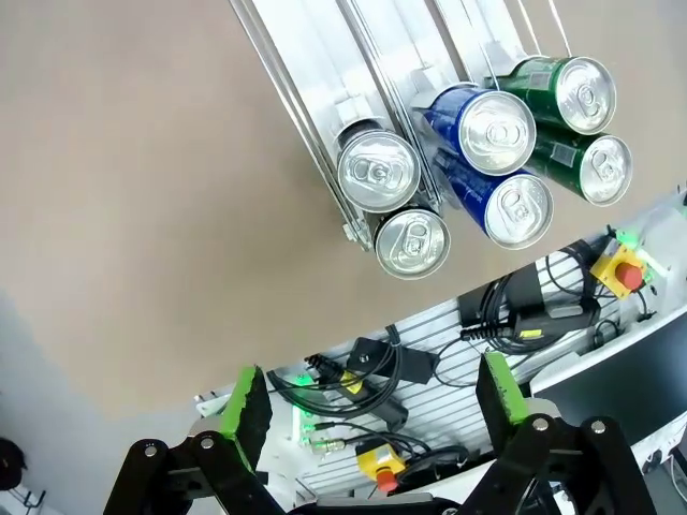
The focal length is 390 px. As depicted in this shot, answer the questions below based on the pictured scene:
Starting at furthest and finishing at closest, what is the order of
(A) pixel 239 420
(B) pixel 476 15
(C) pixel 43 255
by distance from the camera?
(C) pixel 43 255 > (B) pixel 476 15 > (A) pixel 239 420

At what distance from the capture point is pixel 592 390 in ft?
2.08

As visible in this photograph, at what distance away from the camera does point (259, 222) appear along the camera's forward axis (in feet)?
1.24

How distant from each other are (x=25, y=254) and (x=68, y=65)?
243 millimetres

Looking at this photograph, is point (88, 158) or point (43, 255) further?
point (43, 255)

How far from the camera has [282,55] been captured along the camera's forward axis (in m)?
0.30

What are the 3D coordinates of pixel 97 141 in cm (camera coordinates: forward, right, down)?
(32.8, -25.0, -12.2)

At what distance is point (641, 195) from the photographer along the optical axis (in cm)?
37.8

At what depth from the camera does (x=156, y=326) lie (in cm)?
42.7

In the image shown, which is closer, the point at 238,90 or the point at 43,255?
the point at 238,90

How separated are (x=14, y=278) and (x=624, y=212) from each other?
2.599ft

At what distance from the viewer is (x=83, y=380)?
18.34 inches

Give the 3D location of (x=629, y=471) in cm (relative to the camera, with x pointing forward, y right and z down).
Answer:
(6.6, 7.0, 5.1)

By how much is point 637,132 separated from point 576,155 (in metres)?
0.23

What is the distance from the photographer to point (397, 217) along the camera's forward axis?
9.83 inches

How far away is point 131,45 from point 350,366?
552 mm

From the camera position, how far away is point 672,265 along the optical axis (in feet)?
1.56

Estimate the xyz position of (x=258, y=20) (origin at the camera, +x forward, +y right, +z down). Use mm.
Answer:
(290, -74, -210)

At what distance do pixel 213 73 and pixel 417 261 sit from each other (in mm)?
243

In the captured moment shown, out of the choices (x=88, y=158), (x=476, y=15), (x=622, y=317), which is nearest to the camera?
(x=476, y=15)

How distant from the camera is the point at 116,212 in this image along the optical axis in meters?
0.36

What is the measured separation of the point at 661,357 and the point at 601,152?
27.63 inches

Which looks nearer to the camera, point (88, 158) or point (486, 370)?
point (486, 370)
